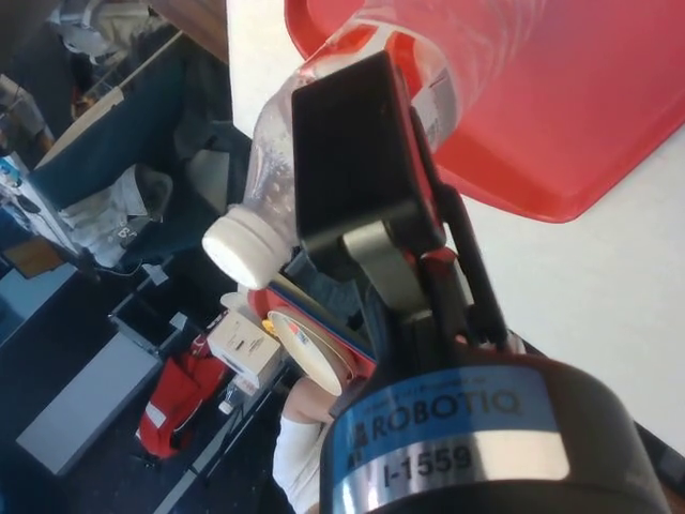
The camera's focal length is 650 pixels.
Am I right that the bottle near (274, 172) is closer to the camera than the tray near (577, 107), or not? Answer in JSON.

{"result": true}

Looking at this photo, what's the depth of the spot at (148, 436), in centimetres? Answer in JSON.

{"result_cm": 291.5}

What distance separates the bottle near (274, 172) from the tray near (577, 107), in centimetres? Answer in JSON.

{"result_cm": 23.9}

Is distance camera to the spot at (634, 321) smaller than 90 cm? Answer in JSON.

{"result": true}

